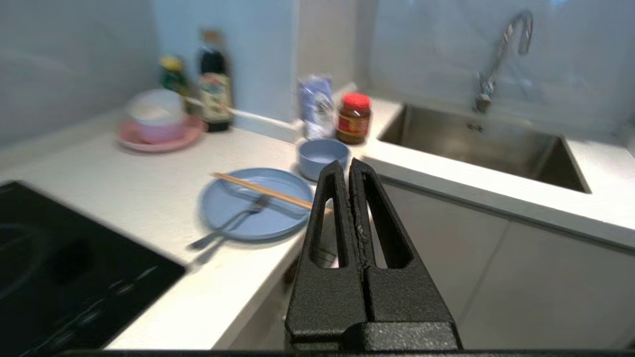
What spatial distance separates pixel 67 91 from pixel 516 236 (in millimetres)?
1092

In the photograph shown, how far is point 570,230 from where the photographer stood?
2.221 ft

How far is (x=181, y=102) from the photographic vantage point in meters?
0.806

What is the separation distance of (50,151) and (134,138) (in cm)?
17.4

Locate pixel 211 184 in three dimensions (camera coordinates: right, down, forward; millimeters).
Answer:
(-197, 3, 617)

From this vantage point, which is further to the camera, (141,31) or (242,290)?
(141,31)

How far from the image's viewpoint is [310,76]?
0.845 meters

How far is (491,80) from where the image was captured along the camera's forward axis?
1.121 meters

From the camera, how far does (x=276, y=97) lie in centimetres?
82.2

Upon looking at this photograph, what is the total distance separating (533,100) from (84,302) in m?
1.371

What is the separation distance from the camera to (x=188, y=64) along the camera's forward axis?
881 millimetres

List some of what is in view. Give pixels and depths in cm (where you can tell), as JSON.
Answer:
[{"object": "wooden chopsticks", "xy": [262, 191], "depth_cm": 58.8}, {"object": "blue-grey bowl", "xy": [322, 155]}, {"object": "light-blue plate", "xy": [273, 222], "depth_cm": 55.1}]

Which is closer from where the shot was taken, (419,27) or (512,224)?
(512,224)

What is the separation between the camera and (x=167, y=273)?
45.6 centimetres

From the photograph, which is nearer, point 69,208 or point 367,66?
point 69,208

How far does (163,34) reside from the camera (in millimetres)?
871

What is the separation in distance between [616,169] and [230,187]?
0.961 meters

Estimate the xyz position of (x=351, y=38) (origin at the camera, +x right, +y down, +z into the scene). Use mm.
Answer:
(126, -481, 1060)
